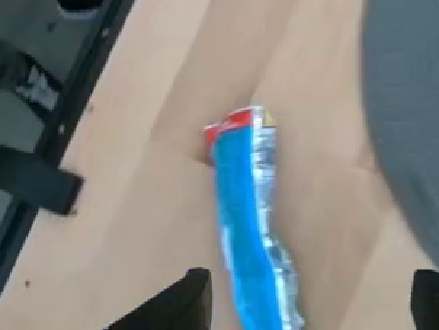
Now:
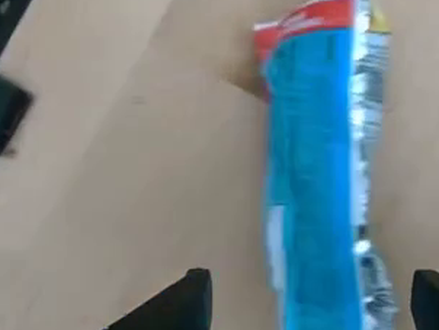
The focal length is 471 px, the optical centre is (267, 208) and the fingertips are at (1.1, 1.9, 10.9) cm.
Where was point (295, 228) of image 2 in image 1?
[234, 236]
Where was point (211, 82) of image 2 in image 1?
[183, 161]
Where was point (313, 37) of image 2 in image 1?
[233, 133]
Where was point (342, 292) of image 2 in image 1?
[263, 268]
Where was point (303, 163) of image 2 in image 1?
[234, 202]
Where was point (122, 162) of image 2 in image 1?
[138, 211]
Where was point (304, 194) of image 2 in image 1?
[236, 218]
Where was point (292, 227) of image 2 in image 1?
[233, 236]
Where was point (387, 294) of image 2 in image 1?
[289, 266]
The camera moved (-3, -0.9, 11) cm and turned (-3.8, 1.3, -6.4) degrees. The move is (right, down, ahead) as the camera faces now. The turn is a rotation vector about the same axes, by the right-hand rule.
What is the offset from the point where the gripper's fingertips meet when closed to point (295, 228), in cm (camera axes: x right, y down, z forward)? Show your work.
Same point in image 1: (234, 236)
Lens distortion: small
Corrected for the turn = (234, 236) rotated by (3.8, -1.3, 6.4) degrees = (222, 200)
Parallax in x = 222 - 295 = -73 px
Pixels from centre = 222 - 267 = -45 px
Depth = (focal length × move right - pixels from centre × move ahead) / parallax = (471 × (-3) - (-45) × 11) / (-73) = (-1413 - (-495)) / (-73) = -918 / (-73) = 12.6 cm
Right of the camera = (x - centre x) × depth / focal length = (295 - 267) × 12.6 / 471 = 0.7 cm
Down from the camera = (y - centre y) × depth / focal length = (228 - 208) × 12.6 / 471 = 0.5 cm
Offset = (right, down, depth) - fingertips = (0.7, 0.5, 12.6) - (1.1, 1.9, 10.9) = (-0.4, -1.4, 1.7) cm
Would the fingertips close on that exact spot? no
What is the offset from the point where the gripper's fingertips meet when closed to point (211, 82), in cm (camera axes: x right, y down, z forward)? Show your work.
Same point in image 1: (183, 161)
Lens distortion: small
Corrected for the turn = (183, 161) rotated by (3.8, -1.3, 6.4) degrees = (179, 119)
Parallax in y = 119 - 82 = 37 px
Pixels from centre = 119 - 208 = -89 px
Depth = (focal length × move down - pixels from centre × move ahead) / parallax = (471 × (-0.9) - (-89) × 11) / 37 = (-423.9 - (-979)) / 37 = 555.1 / 37 = 15.0 cm
Right of the camera = (x - centre x) × depth / focal length = (211 - 267) × 15.0 / 471 = -1.8 cm
Down from the camera = (y - centre y) × depth / focal length = (82 - 208) × 15.0 / 471 = -4.0 cm
Offset = (right, down, depth) - fingertips = (-1.8, -4.0, 15.0) - (1.1, 1.9, 10.9) = (-2.9, -5.9, 4.1) cm
Would the fingertips close on that exact spot? no
